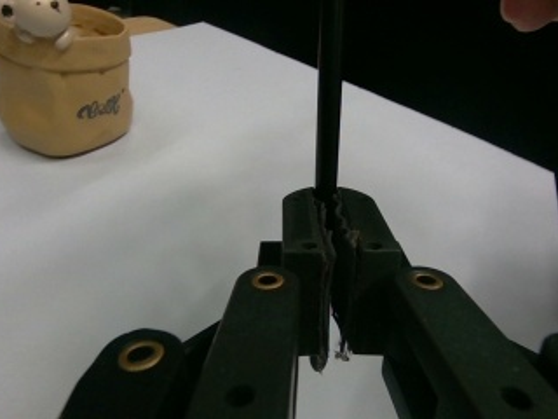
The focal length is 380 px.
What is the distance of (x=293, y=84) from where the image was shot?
451mm

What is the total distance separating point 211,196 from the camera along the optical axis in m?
0.26

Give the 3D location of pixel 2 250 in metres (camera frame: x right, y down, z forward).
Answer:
(-0.140, 0.021, 0.194)

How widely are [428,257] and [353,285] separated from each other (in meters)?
0.20

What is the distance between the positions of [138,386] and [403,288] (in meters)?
0.05

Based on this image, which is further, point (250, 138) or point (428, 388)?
point (250, 138)

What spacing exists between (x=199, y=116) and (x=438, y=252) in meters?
0.23

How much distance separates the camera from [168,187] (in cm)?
25.9

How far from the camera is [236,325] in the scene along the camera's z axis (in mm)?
62

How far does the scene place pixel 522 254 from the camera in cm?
29.2

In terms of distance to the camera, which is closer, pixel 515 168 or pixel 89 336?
pixel 89 336

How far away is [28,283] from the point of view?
0.18 meters

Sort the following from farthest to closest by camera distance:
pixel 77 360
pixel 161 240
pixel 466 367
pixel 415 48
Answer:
pixel 415 48, pixel 161 240, pixel 77 360, pixel 466 367

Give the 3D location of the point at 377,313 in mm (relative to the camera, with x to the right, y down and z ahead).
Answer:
(22, 23, 82)

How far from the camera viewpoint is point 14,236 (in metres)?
0.20

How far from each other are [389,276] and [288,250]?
0.02m

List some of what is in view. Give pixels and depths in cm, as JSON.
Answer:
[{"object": "rod", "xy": [330, 96], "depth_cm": 10.0}]

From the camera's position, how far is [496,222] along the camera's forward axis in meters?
0.32
